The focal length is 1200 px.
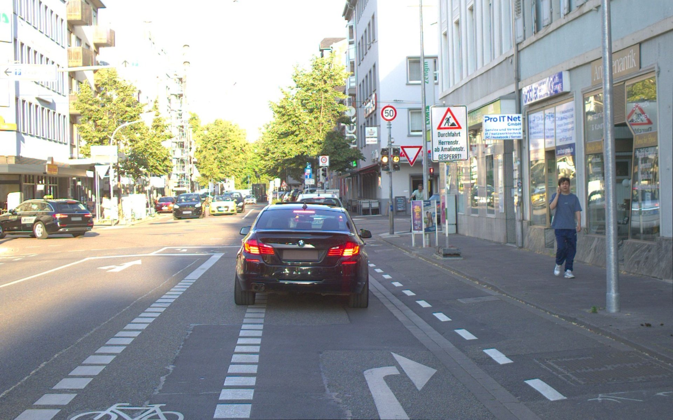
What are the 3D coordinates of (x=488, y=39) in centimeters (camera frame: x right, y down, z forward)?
(454, -488, 3530)

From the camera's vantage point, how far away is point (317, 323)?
15185mm

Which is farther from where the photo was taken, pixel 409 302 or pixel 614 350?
pixel 409 302

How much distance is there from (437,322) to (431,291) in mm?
4567

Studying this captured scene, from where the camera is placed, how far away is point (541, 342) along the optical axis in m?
12.5

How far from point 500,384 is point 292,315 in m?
6.23

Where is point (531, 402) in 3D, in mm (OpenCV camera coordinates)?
(1524, 1516, 9302)

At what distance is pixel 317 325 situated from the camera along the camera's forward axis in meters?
15.0

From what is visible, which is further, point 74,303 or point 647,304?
point 74,303

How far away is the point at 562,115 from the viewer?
26.5 m

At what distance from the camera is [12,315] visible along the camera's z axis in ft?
52.8

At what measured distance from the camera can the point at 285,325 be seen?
15.0 meters

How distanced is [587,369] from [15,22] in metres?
54.7

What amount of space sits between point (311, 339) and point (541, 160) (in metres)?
16.3

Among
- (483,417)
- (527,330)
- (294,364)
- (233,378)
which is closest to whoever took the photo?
(483,417)

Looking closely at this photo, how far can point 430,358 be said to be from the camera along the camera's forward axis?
39.1 feet

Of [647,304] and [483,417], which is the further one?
[647,304]

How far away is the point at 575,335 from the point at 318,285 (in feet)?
13.0

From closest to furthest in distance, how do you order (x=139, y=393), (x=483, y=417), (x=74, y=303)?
(x=483, y=417) < (x=139, y=393) < (x=74, y=303)

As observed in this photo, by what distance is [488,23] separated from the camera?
115ft

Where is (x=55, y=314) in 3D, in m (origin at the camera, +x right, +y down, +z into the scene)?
(-3.76, 1.45, 16.18)

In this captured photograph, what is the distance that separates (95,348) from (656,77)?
1100 centimetres

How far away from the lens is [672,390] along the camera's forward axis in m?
9.10
